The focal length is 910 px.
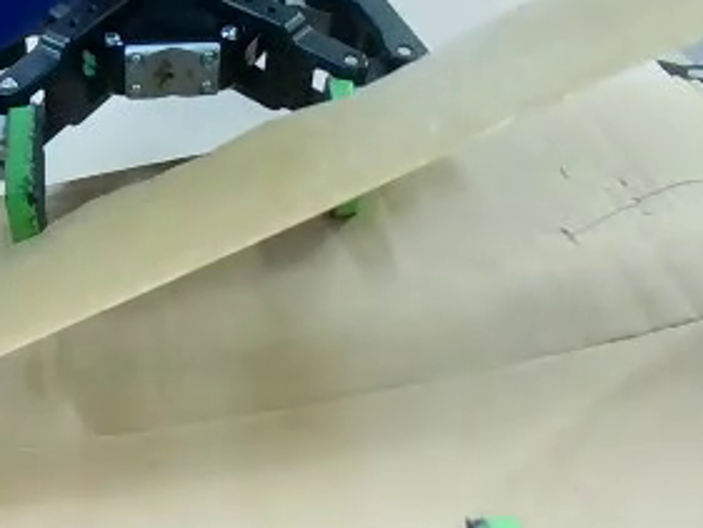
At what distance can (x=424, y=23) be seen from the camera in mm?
640

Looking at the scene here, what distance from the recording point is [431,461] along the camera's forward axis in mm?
185

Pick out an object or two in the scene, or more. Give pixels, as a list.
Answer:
- tape (331, 173)
- box (384, 476)

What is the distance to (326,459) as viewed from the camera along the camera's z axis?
7.54 inches

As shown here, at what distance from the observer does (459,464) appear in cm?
17.9
